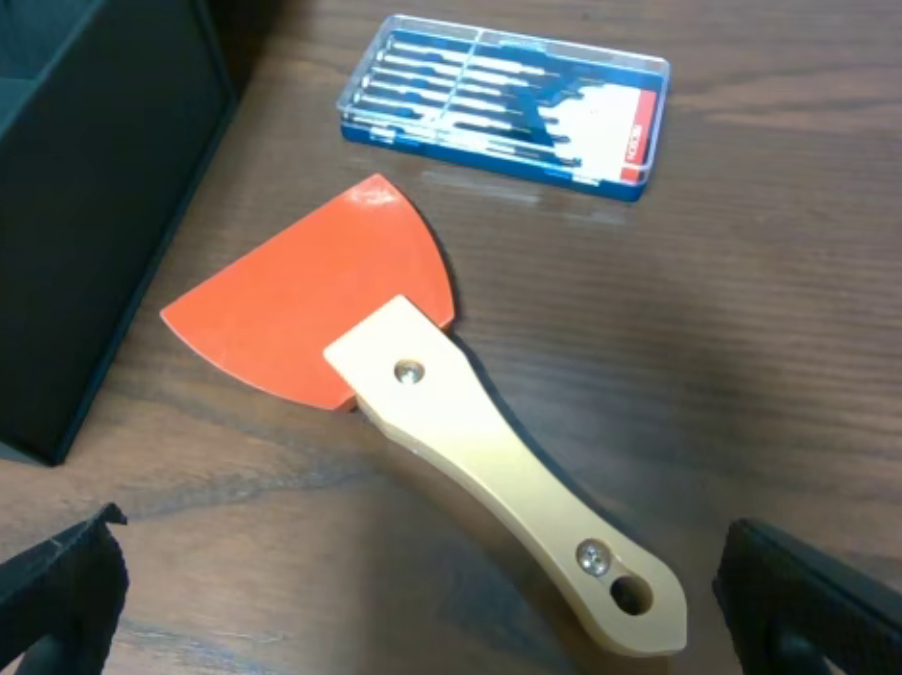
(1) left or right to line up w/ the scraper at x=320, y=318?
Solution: The scraper at x=320, y=318? left.
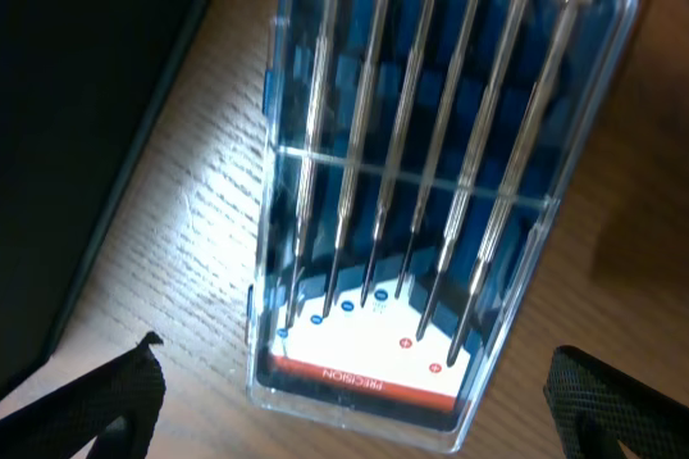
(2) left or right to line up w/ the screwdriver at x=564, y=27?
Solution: The screwdriver at x=564, y=27? right.
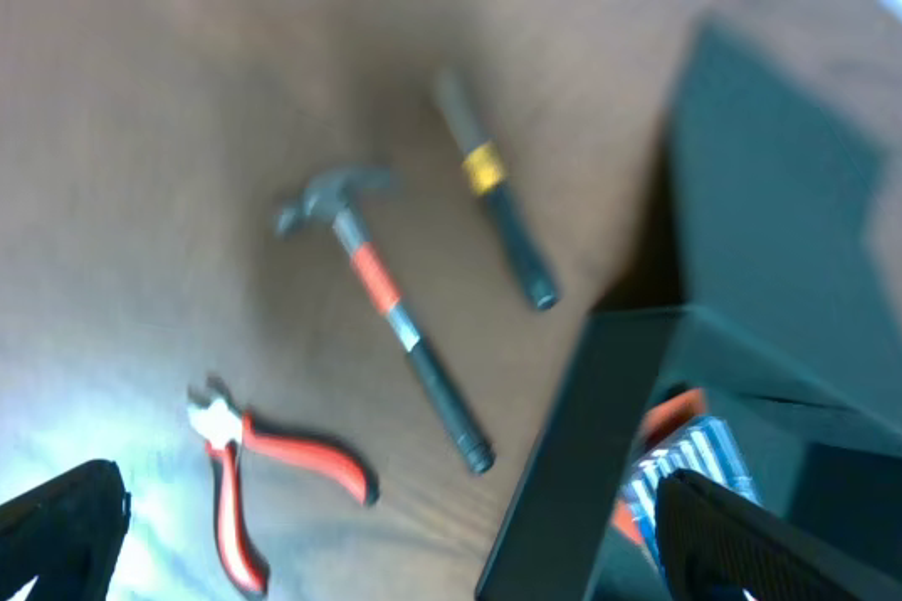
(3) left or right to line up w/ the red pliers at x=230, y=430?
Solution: The red pliers at x=230, y=430? left.
